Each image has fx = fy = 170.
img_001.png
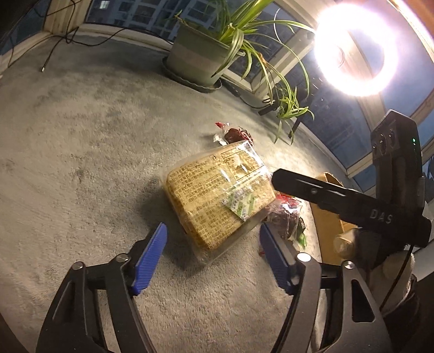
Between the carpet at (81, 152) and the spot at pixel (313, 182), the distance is 22.2 cm.
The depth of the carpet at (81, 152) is 13.4 cm.
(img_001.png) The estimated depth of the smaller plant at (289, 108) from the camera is 35.1 cm.
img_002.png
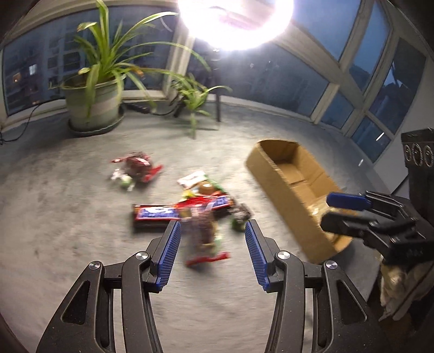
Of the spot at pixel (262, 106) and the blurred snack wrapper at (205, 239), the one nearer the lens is the blurred snack wrapper at (205, 239).
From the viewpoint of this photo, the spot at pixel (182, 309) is 14.8 cm away.
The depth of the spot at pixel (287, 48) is 46.3 cm.
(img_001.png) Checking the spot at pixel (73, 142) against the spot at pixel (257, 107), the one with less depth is the spot at pixel (73, 142).
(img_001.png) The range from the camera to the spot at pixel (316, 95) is 50.0 cm.
